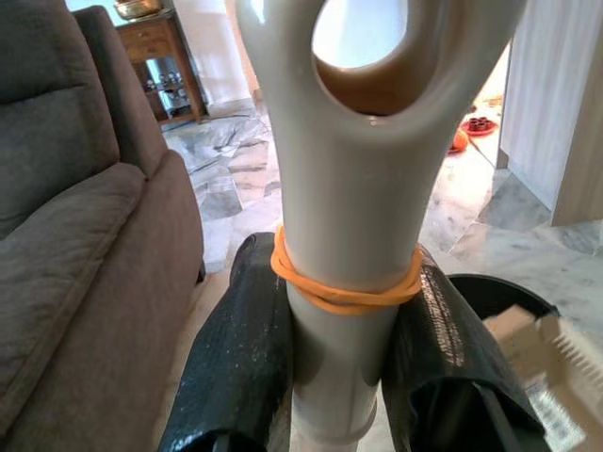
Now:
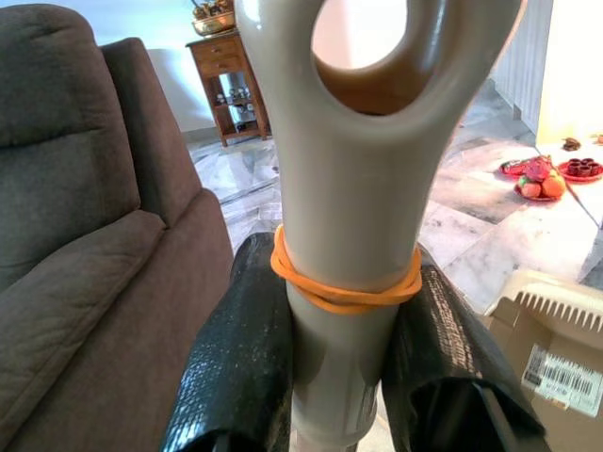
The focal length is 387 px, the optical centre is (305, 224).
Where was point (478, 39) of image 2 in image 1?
on the gripper
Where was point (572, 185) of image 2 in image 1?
[473, 139]
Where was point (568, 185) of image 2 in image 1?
[470, 139]
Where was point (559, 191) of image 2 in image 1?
[463, 144]
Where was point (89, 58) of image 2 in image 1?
[68, 20]
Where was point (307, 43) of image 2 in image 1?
on the gripper
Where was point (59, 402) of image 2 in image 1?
[98, 301]
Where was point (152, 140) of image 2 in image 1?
[126, 100]
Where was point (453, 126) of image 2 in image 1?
on the gripper
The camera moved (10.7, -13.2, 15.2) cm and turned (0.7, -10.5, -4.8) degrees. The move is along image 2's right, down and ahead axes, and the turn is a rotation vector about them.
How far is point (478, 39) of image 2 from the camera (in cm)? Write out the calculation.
Same point in image 1: it moves with the camera, so can't triangulate
Depth ≈ 6.2 cm
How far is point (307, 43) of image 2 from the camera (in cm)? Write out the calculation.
Same point in image 1: it moves with the camera, so can't triangulate
Depth ≈ 5.5 cm
